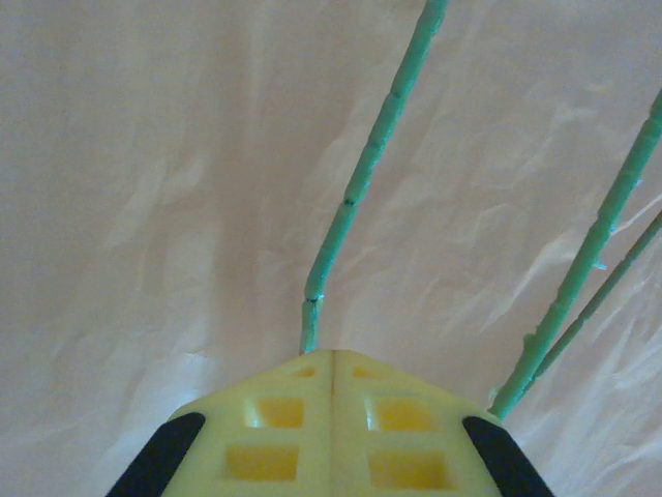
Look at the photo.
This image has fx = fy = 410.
1. Depth check: which is nearer the camera, the point at 334,378 or the point at 294,84?
[a] the point at 334,378
[b] the point at 294,84
a
2. From this vantage point, how far off is the point at 36,475?
[a] 1.1 inches
[b] 2.1 inches
[c] 4.0 inches
[d] 0.6 inches
c
3. Need depth of the point at 419,93 from the camera.
[a] 1.1 inches
[b] 2.2 inches
[c] 4.4 inches
c
